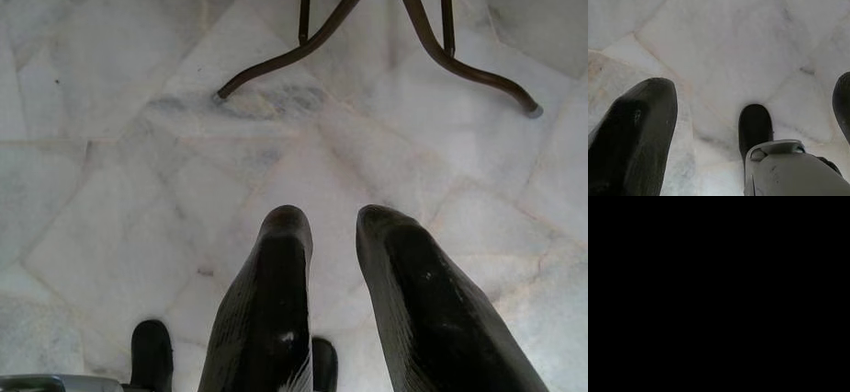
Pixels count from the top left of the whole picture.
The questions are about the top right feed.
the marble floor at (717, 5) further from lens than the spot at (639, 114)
yes
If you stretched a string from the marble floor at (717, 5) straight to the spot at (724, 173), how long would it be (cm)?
My estimate is 36.4cm.
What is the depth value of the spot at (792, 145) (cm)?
The camera is 31.9cm from the spot at (792, 145).
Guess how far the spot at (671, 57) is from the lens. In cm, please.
Close to 67.6cm.
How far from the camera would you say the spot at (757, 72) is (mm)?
Looks like 659mm.
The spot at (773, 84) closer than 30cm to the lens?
no
